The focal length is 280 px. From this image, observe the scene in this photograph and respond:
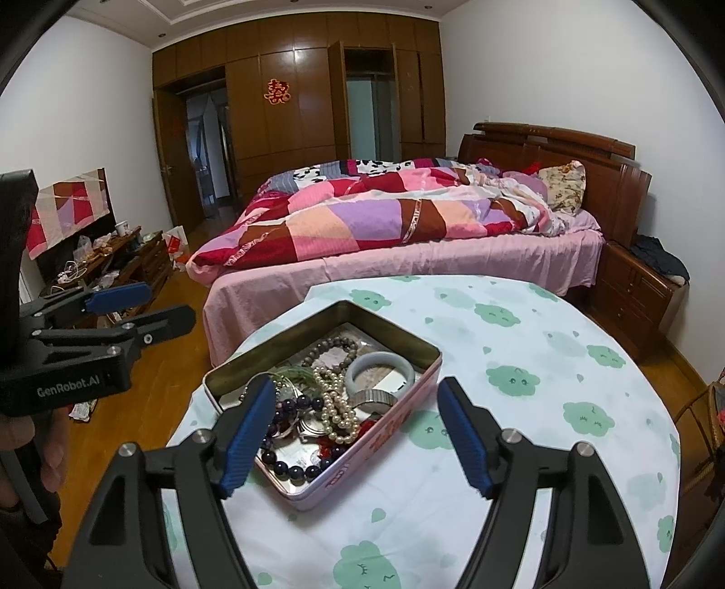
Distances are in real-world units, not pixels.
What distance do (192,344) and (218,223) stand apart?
8.668 feet

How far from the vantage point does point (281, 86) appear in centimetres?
228.0

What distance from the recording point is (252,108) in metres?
2.355

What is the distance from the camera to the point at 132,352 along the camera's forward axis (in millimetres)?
97

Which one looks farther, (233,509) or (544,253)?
(544,253)

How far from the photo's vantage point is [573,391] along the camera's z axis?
23.4 cm

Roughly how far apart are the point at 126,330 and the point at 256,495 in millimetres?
169

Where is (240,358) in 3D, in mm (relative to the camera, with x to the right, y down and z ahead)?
(-114, 49, 260)

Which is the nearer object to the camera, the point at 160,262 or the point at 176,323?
the point at 176,323

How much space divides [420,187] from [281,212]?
635 millimetres

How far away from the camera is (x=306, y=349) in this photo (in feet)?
1.083

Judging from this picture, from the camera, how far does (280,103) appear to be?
2398mm

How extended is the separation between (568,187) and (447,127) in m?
2.343

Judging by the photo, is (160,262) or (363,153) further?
(363,153)

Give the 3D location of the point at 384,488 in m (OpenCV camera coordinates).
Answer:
(0.025, 0.146, 0.193)

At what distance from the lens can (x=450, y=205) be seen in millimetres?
1029

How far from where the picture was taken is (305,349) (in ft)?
1.083

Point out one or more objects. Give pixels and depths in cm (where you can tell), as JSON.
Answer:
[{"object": "cluttered low cabinet", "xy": [109, 267]}, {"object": "round table", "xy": [521, 385], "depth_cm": 26.0}, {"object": "brown bead bracelet", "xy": [335, 343]}, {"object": "pearl strand", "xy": [338, 408]}, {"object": "pale jade bangle", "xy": [381, 363]}, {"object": "pink rectangular tin", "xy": [390, 426], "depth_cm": 22.3}]
